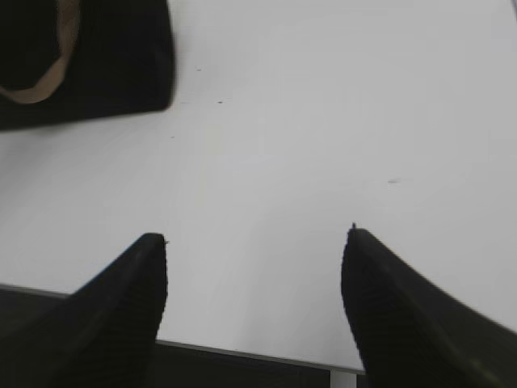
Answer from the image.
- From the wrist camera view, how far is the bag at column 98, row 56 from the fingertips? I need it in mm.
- Estimated at 372 millimetres.
